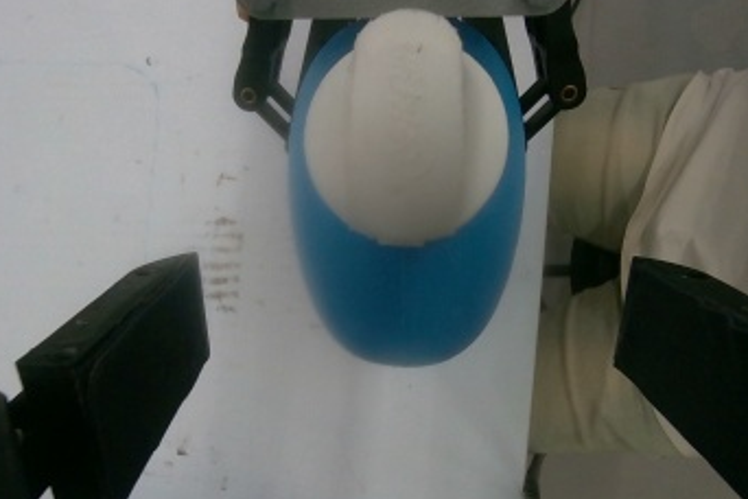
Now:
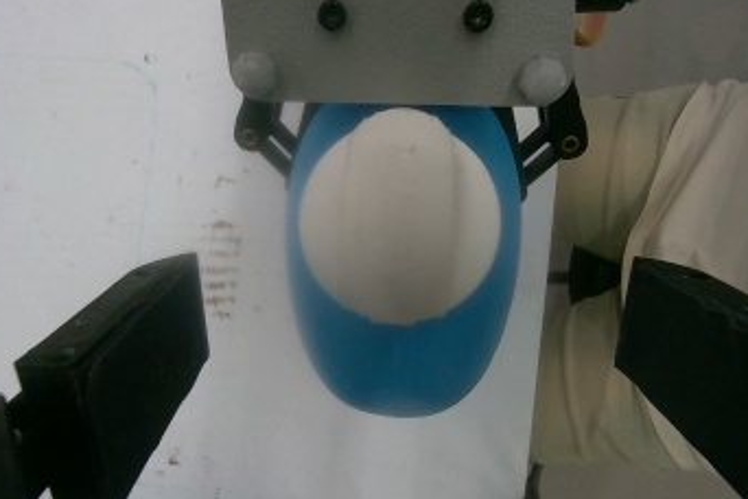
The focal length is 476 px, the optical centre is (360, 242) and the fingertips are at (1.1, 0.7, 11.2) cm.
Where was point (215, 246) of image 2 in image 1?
[218, 242]
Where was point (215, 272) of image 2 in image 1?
[218, 267]
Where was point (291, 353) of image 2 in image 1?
[294, 345]
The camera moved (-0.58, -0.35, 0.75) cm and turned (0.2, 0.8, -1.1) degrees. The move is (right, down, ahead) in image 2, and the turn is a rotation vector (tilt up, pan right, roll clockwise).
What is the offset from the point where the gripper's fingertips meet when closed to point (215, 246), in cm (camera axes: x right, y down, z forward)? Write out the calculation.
In image 1: (218, 242)
Lens distortion: small
Without the rotation = (218, 242) rotated by (-0.2, -0.8, 1.1) degrees = (211, 241)
Parallax in y = 241 − 246 = -5 px, too small to triangulate
Depth by eye ≈ 34.8 cm
Right of the camera = (x − centre x) × depth / focal length = (215 − 360) × 34.8 / 476 = -10.6 cm
Down from the camera = (y − centre y) × depth / focal length = (246 − 242) × 34.8 / 476 = 0.3 cm
From the fingertips = (right, down, depth) − fingertips = (-10.6, 0.3, 34.8) − (1.1, 0.7, 11.2) = (-11.7, -0.4, 23.6) cm
Would the fingertips close on that exact spot? no
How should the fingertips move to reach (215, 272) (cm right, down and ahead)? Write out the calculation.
In image 1: (218, 267)
Lens distortion: small
Without the rotation = (218, 267) rotated by (-0.2, -0.8, 1.1) degrees = (210, 266)
Parallax in y = 266 − 272 = -6 px, too small to triangulate
Depth by eye ≈ 35.0 cm
Right of the camera = (x − centre x) × depth / focal length = (215 − 360) × 35.0 / 476 = -10.7 cm
Down from the camera = (y − centre y) × depth / focal length = (272 − 242) × 35.0 / 476 = 2.2 cm
From the fingertips = (right, down, depth) − fingertips = (-10.7, 2.2, 35.0) − (1.1, 0.7, 11.2) = (-11.8, 1.5, 23.8) cm
Would the fingertips close on that exact spot? no
